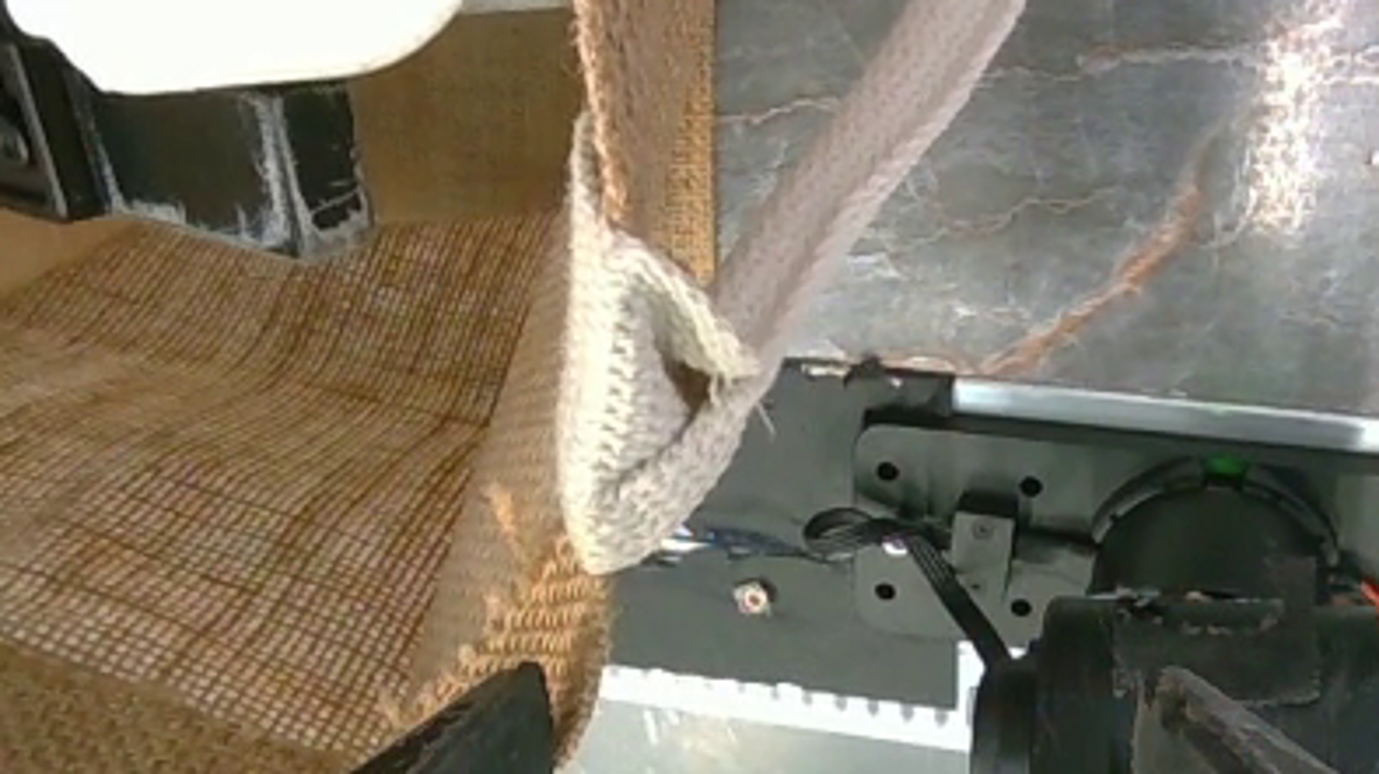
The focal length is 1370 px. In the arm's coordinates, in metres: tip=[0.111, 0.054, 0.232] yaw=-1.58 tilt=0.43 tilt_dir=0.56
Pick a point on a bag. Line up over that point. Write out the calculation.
Bag: at (124, 537)
Going straight down, the gripper lands at: (1062, 183)
Error right in the image ≈ -0.123 m
Error up in the image ≈ -0.013 m
Image right, in the arm's axes = (cos(yaw), sin(yaw)) = (cos(-1.58), sin(-1.58)) = (-0.009, -1.000)
Image up, in the arm's axes = (-sin(yaw), cos(yaw)) = (1.000, -0.009)
Move = error right · image right + error up · image up = -0.123 · (-0.009, -1.000) + (-0.013) · (1.000, -0.009) = (-0.012, 0.123) m
New position = tip + move = (0.111, 0.054) + (-0.012, 0.123) = (0.099, 0.177) m
Distance to move = √((-0.012)² + 0.123²) = 0.124 m
Lined up to begin with (within 0.02 m)? 0.124 ≥ 0.02, so no
